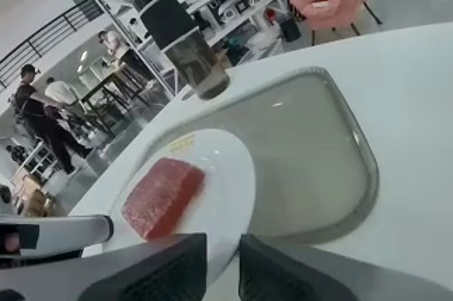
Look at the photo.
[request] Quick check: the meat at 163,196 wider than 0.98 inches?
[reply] Yes.
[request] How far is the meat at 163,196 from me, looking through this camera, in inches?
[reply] 5.4
